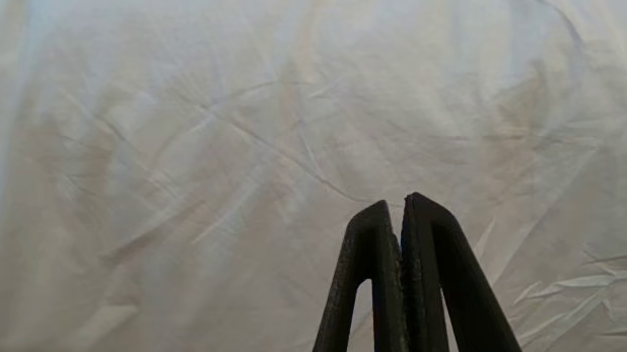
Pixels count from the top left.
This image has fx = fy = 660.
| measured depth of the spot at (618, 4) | 0.398 meters |
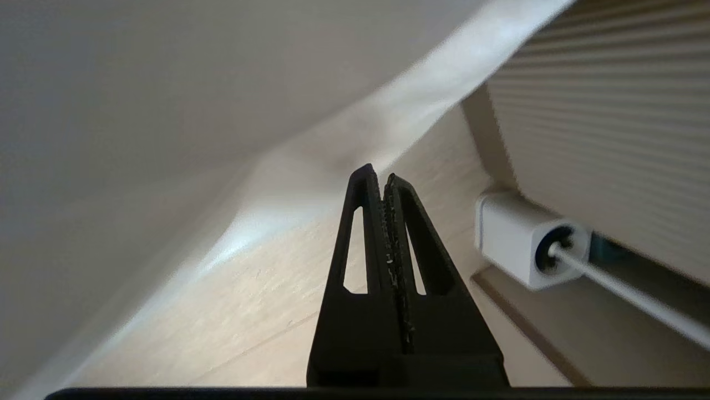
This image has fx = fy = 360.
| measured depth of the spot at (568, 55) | 0.307 meters |
